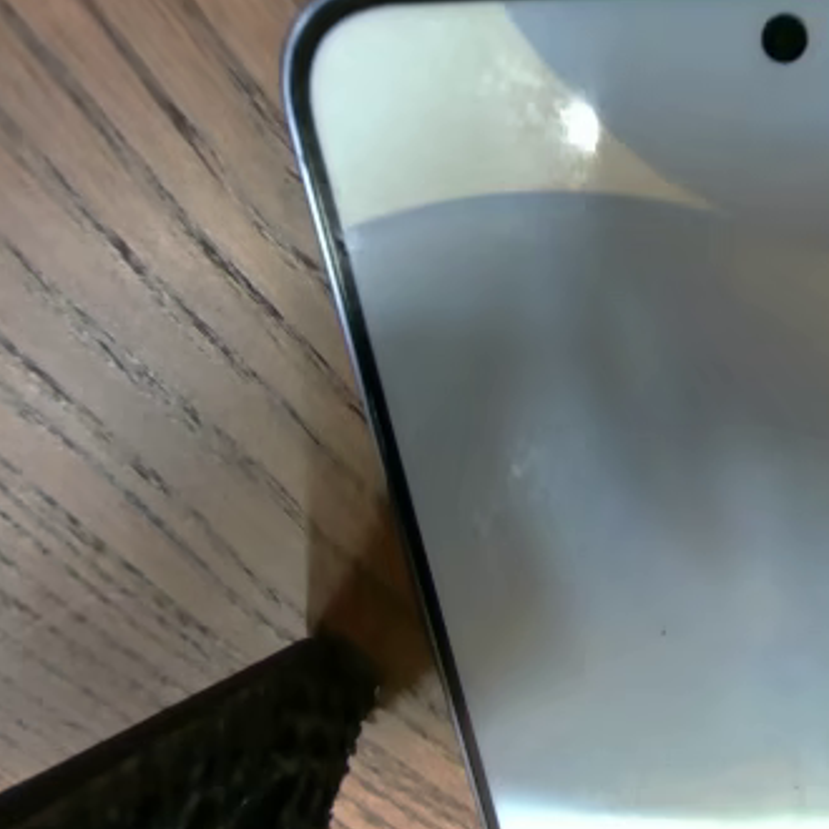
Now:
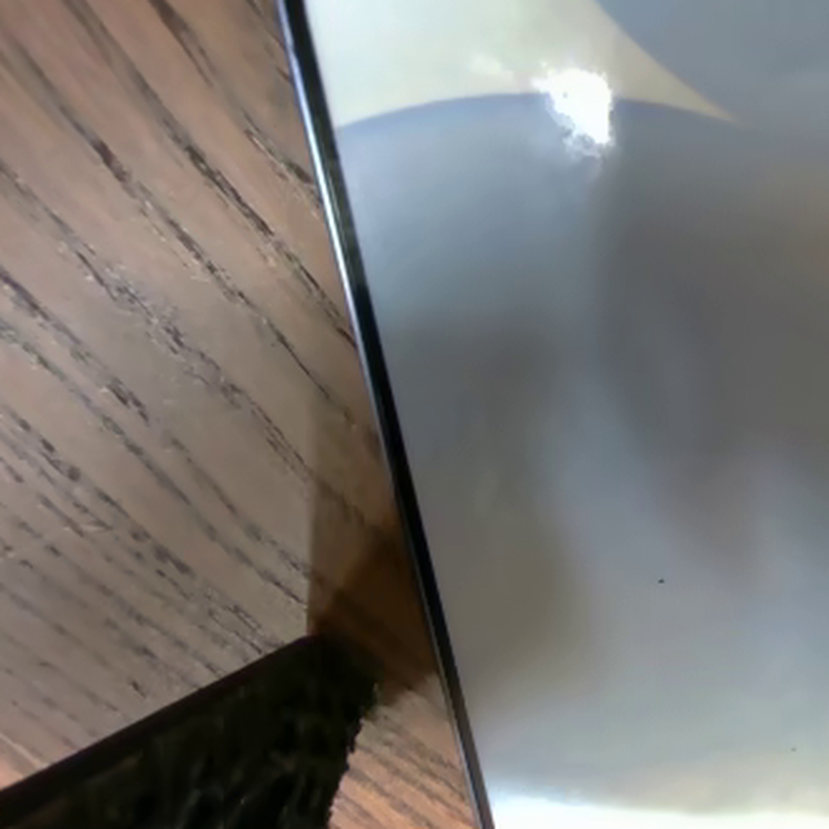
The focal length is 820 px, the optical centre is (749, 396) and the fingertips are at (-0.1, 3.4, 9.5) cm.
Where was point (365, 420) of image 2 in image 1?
[374, 485]
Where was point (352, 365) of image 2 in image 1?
[362, 434]
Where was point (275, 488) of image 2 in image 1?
[289, 552]
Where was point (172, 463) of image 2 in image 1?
[192, 533]
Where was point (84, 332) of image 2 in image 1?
[105, 414]
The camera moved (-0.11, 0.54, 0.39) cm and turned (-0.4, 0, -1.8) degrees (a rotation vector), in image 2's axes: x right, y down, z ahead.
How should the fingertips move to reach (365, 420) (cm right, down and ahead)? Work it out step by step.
In image 1: (374, 485)
Lens distortion: small
Without the rotation = (374, 485) rotated by (0.4, 0, 1.8) degrees = (372, 467)
Parallax in y = 467 - 420 = 47 px
Pixels from centre = 467 - 396 = 71 px
Depth = (focal length · move down - pixels from centre · move ahead) / parallax = (820 · 0.54 - 71 · 0.39) / 47 = (442.8 - 27.69) / 47 = 415.11 / 47 = 8.8 cm
Right of the camera = (x - centre x) · depth / focal length = (365 - 749) · 8.8 / 820 = -4.1 cm
Down from the camera = (y - centre y) · depth / focal length = (420 - 396) · 8.8 / 820 = 0.3 cm
From the fingertips = (right, down, depth) - fingertips = (-4.1, 0.3, 8.8) - (-0.1, 3.4, 9.5) = (-4.0, -3.1, -0.7) cm
Would closing now pinch that exact spot? no
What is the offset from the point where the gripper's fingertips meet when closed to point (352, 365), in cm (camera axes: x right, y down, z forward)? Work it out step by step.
In image 1: (362, 434)
Lens distortion: small
Without the rotation = (362, 434) rotated by (0.4, 0, 1.8) degrees = (361, 416)
Parallax in y = 416 - 365 = 51 px
Pixels from centre = 416 - 396 = 20 px
Depth = (focal length · move down - pixels from centre · move ahead) / parallax = (820 · 0.54 - 20 · 0.39) / 51 = (442.8 - 7.8) / 51 = 435 / 51 = 8.5 cm
Right of the camera = (x - centre x) · depth / focal length = (352 - 749) · 8.5 / 820 = -4.1 cm
Down from the camera = (y - centre y) · depth / focal length = (365 - 396) · 8.5 / 820 = -0.3 cm
From the fingertips = (right, down, depth) - fingertips = (-4.1, -0.3, 8.5) - (-0.1, 3.4, 9.5) = (-4.0, -3.7, -1.0) cm
Would closing now pinch that exact spot? no
